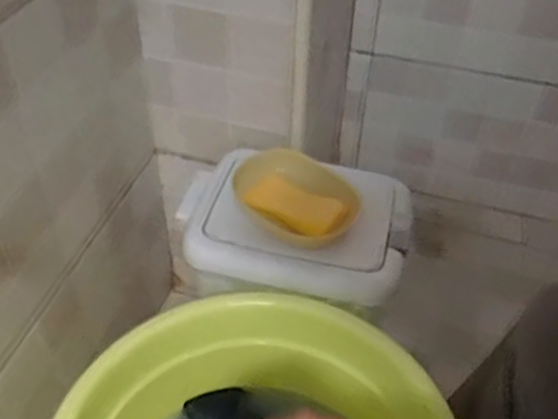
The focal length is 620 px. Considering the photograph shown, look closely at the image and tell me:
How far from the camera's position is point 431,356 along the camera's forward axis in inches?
38.96

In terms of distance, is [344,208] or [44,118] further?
[344,208]

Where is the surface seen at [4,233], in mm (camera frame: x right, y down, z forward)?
(-252, 22, 575)

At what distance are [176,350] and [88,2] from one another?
14.33 inches

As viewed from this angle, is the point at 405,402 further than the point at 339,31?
No

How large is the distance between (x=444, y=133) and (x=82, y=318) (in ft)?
2.350

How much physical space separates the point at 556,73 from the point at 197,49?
607mm

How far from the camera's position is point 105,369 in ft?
1.907

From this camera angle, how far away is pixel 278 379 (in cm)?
69.4

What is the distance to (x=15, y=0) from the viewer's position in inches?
20.36

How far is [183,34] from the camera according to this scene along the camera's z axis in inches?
28.59

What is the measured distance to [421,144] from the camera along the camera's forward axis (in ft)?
3.802

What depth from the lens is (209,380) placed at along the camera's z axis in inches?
27.68

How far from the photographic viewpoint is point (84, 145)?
695 mm

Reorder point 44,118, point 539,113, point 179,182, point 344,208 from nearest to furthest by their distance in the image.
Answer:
point 44,118, point 344,208, point 179,182, point 539,113

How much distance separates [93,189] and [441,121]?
0.653 m

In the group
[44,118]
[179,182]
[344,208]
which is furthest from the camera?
[179,182]

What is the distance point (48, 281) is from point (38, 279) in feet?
0.071

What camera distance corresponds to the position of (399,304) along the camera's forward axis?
1.018 meters

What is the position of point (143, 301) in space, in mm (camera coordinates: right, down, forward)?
(-198, 133, 905)

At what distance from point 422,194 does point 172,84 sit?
0.619 metres

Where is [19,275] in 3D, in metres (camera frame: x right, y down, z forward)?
(-0.255, 0.065, 0.616)

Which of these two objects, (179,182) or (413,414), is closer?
(413,414)
